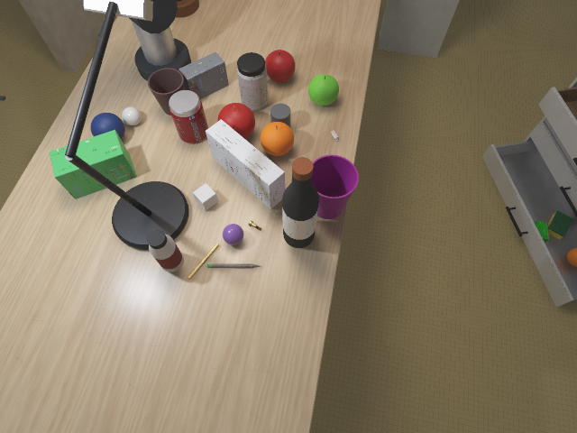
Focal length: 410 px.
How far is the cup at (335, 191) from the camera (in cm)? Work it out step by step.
Actual span ≈ 11.5 cm
Edge pixels: (335, 155), (335, 216)
Apparent span = 216 - 155 = 61 px
Depth = focal length × actual span / apparent span = 410 × 11.5 / 61 = 77.3 cm
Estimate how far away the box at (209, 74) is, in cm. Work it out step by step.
Actual span ≈ 9.7 cm
Edge pixels: (185, 86), (224, 67)
Apparent span = √((224 - 185)² + (86 - 67)²) = 43 px
Depth = focal length × actual span / apparent span = 410 × 9.7 / 43 = 92.5 cm
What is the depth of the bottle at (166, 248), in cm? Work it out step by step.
Actual span ≈ 3.9 cm
Edge pixels: (154, 257), (174, 243)
Apparent span = √((174 - 154)² + (257 - 243)²) = 24 px
Depth = focal length × actual span / apparent span = 410 × 3.9 / 24 = 66.6 cm
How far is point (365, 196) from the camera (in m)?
1.66
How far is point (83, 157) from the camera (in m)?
0.77
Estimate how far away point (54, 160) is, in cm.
76.3
